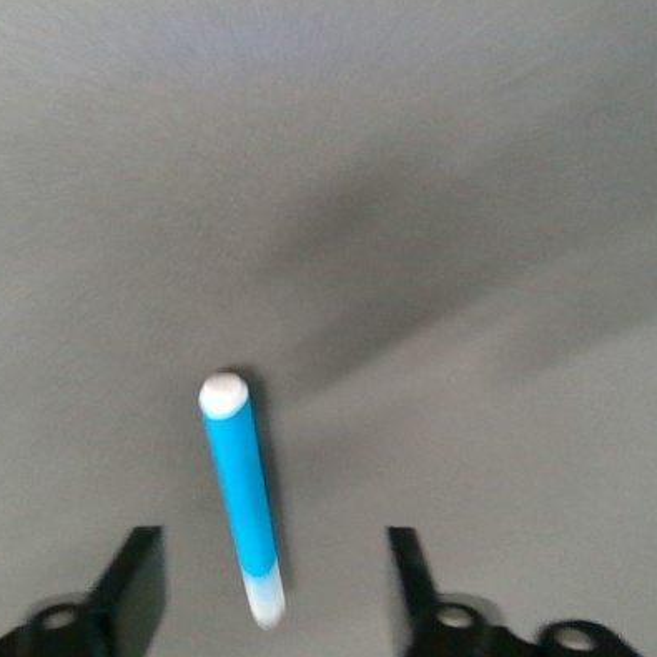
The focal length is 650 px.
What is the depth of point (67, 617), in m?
0.117
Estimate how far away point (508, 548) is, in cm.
27.1
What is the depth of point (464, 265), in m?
0.186
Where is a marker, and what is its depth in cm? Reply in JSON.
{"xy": [225, 405], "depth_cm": 20.6}
